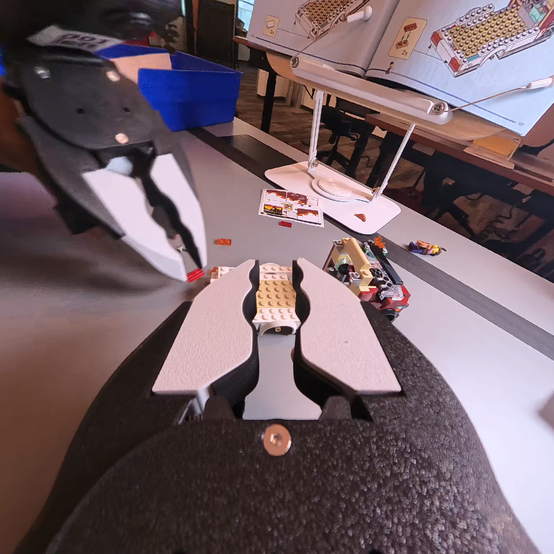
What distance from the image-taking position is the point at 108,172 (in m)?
0.15

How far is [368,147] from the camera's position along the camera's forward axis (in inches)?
137.99

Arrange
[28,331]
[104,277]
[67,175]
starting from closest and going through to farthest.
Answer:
[67,175], [28,331], [104,277]

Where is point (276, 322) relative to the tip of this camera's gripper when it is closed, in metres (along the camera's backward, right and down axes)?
(-0.040, 0.000, 0.044)

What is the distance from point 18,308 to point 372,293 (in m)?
0.27

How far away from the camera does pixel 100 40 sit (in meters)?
0.12

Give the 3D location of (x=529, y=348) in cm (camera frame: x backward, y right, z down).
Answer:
(-25.0, 27.2, 7.7)

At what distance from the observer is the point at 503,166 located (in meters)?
1.06

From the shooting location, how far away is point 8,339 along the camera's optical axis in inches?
6.30

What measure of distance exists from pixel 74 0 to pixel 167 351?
0.468ft

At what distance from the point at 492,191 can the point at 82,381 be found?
5.621 feet

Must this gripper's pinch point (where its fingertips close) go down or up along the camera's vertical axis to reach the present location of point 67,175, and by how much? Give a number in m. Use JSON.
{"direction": "up", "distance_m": 0.050}

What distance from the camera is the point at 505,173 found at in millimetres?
1069

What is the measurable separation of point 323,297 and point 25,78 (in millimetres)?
188

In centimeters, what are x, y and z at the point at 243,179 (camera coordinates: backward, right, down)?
(-39.8, -5.7, -16.7)

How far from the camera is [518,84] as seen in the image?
0.22 m

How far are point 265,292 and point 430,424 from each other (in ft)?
0.53

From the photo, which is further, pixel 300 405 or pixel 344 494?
pixel 300 405

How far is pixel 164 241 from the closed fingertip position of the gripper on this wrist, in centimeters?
8.9

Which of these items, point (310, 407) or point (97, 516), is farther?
point (310, 407)

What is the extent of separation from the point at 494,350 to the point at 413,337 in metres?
0.09

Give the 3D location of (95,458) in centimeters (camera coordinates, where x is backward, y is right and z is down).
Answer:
(-5.0, -3.9, 3.9)

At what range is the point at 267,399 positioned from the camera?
16.6cm

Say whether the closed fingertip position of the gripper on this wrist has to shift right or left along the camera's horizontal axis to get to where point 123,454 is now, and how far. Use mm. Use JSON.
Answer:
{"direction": "left", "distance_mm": 33}

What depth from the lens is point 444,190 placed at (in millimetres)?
1630

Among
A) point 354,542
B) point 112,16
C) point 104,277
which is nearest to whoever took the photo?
point 354,542
